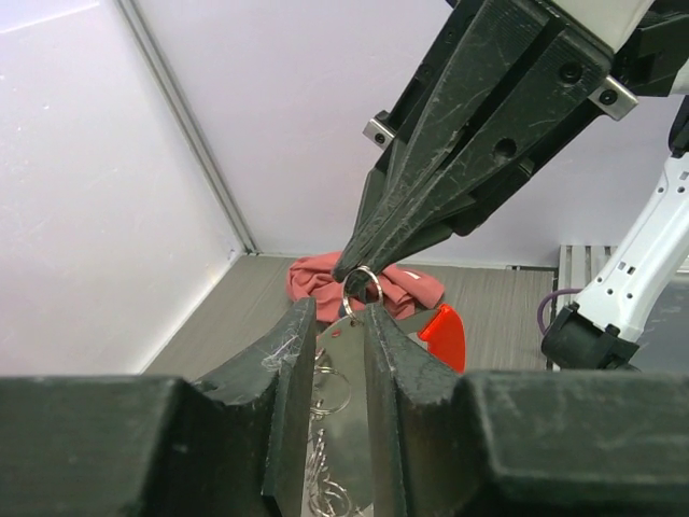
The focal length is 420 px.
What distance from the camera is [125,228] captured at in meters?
0.800

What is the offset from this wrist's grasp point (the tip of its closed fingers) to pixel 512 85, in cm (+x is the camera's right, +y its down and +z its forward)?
(6.4, -8.1, 0.4)

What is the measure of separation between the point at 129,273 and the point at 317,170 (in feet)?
1.368

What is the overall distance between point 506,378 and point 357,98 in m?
0.747

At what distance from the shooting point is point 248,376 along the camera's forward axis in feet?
0.265

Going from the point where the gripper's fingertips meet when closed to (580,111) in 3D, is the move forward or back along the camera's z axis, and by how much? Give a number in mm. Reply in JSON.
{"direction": "forward", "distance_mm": 20}

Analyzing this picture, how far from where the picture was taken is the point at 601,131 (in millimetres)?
613

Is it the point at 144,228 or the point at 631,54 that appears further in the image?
the point at 144,228

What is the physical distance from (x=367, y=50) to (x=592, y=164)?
39.5cm

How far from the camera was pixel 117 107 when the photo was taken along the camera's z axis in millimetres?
770

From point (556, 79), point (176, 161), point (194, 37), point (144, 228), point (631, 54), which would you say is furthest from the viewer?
point (176, 161)

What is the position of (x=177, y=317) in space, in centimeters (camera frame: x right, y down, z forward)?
(-36.1, 12.2, 90.6)

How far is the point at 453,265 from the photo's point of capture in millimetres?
835

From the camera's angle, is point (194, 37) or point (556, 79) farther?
point (194, 37)

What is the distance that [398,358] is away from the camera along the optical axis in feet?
0.304

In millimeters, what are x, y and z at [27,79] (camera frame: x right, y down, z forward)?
(-485, -277, 639)

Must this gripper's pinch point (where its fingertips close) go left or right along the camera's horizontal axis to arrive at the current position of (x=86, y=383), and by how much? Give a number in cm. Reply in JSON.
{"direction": "left", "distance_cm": 1.9}

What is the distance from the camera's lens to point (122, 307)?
2.620 feet

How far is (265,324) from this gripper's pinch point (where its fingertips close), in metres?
0.698

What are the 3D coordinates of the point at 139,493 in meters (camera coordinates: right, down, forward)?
(-0.017, 0.019, 0.034)

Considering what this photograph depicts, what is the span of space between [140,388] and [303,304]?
0.103 m

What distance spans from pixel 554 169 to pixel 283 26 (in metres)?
0.501

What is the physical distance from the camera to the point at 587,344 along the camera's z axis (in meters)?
0.448

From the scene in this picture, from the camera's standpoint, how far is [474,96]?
0.154 m

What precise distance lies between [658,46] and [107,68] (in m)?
0.819

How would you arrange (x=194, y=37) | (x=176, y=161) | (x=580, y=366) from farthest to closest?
(x=176, y=161) → (x=194, y=37) → (x=580, y=366)
